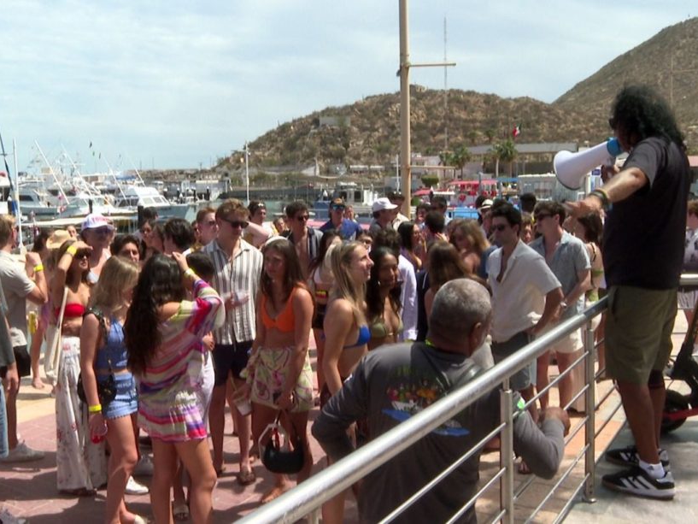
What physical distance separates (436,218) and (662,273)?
386cm

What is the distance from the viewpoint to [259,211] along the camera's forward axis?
8.25 metres

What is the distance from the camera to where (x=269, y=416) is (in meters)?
4.75

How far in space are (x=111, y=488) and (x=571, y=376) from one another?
3.49 m

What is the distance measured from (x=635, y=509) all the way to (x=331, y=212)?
17.8 feet

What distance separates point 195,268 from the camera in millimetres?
5090

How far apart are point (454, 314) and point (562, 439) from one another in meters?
0.63

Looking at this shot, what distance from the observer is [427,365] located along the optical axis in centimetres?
256

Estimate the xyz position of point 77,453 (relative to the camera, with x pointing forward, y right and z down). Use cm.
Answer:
(511, -180, 127)

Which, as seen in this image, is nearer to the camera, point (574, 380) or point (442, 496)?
point (442, 496)

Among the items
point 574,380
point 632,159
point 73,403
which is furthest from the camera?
point 574,380

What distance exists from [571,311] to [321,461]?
225 centimetres

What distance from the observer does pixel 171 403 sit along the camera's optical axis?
12.6 feet

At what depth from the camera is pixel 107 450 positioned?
17.5 feet

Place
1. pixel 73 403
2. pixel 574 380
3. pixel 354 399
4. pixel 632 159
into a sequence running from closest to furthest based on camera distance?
pixel 354 399 < pixel 632 159 < pixel 73 403 < pixel 574 380

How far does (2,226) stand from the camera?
19.1ft

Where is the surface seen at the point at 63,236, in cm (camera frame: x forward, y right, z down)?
(594, -220, -20)

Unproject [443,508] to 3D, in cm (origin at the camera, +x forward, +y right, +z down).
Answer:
(257, 32, 82)

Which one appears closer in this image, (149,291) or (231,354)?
(149,291)

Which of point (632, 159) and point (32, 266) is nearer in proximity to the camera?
point (632, 159)

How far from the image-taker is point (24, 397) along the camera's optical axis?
7.77 metres

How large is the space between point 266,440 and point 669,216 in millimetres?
2329

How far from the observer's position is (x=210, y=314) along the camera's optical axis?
3893mm
